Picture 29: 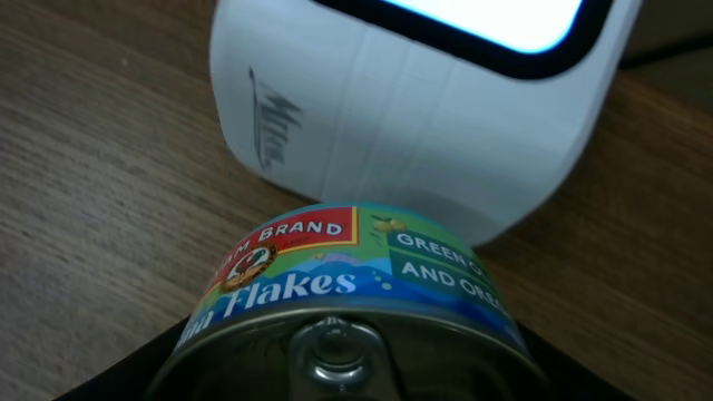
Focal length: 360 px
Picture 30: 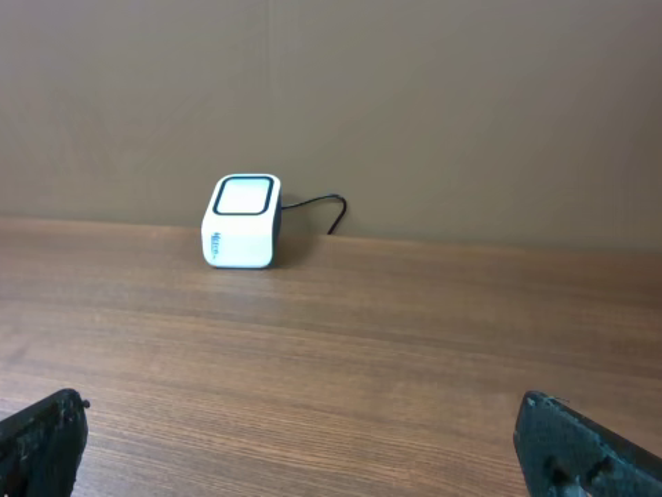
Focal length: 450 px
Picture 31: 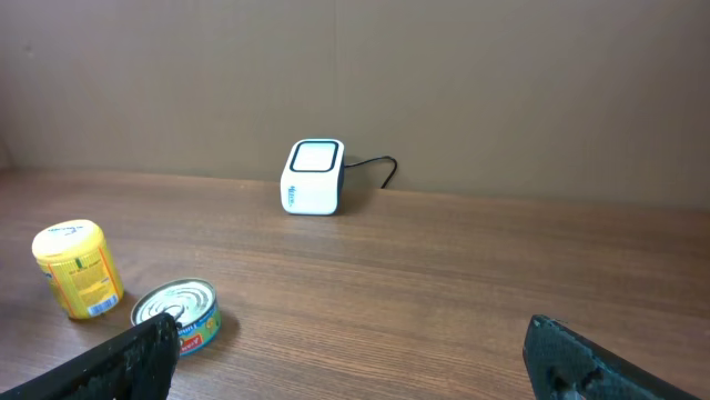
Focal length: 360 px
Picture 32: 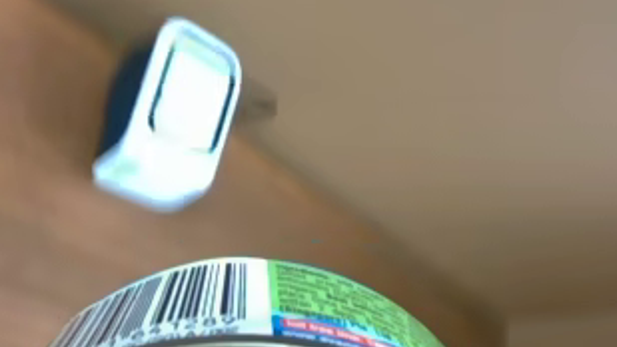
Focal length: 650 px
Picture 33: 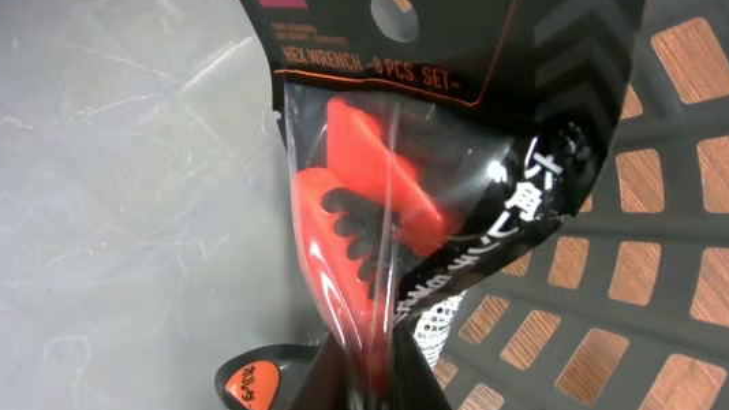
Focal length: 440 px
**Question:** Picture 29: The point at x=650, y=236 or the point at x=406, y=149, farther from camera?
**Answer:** the point at x=650, y=236

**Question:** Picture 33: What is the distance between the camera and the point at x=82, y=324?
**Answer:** 5.6in

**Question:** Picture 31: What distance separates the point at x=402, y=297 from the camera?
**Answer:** 15.0in

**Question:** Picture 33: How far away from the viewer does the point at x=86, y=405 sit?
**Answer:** 5.6in

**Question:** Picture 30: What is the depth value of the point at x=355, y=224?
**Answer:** 25.8in

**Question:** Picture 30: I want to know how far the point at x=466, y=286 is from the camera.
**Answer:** 20.2in

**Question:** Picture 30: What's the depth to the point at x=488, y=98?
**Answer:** 21.9in

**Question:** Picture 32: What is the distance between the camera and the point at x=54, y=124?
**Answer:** 19.3in

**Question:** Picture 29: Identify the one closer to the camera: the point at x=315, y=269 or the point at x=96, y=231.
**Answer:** the point at x=315, y=269

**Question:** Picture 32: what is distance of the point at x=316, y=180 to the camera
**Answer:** 29.4in

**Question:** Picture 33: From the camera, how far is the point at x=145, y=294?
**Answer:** 5.8in

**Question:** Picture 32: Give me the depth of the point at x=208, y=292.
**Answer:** 3.0in

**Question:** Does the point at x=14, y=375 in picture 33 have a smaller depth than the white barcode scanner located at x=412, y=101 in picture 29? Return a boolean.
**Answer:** false

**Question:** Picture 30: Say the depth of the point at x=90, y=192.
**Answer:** 27.8in

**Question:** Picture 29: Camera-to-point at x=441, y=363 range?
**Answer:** 2.5in

